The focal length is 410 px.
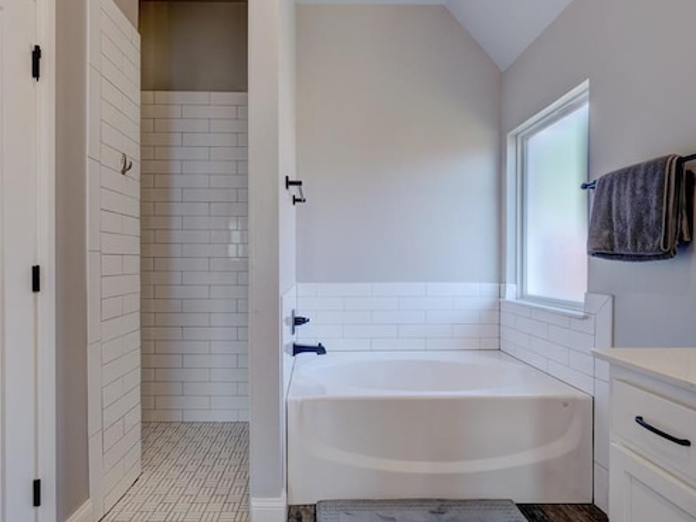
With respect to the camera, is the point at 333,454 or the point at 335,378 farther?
the point at 335,378

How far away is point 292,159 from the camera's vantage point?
98.1 inches

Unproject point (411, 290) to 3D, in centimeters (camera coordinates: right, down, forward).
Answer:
(44, 20, 288)

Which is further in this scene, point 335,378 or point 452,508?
point 335,378

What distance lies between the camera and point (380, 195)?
2851mm

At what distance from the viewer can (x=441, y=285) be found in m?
2.89

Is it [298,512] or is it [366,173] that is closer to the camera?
[298,512]

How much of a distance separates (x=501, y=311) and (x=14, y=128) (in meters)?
2.81

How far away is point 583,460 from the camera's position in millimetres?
1982

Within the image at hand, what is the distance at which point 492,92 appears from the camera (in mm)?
2886

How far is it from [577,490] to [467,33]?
2.79 meters

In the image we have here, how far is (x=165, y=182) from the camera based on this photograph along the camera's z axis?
8.93 feet

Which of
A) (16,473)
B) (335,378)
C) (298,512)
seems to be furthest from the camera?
(335,378)

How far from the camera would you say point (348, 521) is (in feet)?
5.75

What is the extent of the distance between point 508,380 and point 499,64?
6.82 feet

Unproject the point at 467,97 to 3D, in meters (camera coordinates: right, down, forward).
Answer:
(0.82, -1.13, 2.87)

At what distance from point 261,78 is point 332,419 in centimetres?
154

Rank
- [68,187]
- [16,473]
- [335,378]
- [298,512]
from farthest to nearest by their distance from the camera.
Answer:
[335,378]
[298,512]
[68,187]
[16,473]

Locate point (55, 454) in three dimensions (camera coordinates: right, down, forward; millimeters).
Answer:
(-1062, 702, 1424)

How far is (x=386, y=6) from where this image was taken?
9.18 feet

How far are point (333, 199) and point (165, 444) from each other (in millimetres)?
1893

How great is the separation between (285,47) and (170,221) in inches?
55.3

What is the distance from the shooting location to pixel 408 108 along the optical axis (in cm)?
285
